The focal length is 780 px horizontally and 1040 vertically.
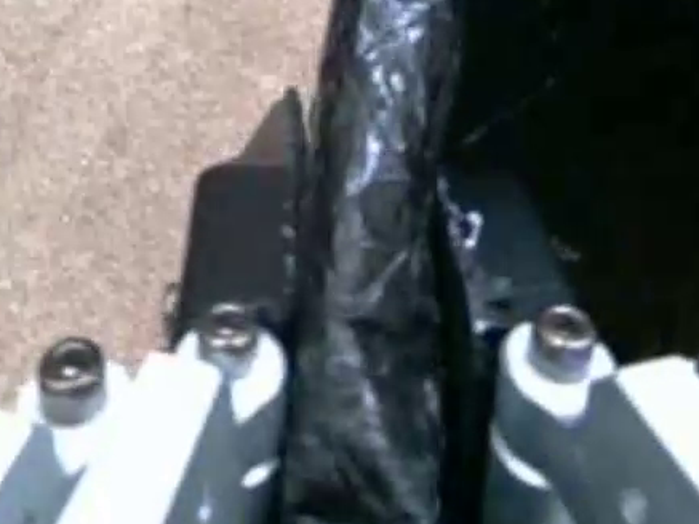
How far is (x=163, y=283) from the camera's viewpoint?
1.066ft

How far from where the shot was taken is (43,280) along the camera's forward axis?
31.4 cm

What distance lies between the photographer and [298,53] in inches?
13.48

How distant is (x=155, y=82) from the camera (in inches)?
13.22

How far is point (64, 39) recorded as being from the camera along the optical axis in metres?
0.34

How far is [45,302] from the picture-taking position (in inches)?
12.30

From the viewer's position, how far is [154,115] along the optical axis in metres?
0.33

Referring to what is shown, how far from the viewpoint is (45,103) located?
1.077 feet

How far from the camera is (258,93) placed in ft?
1.11
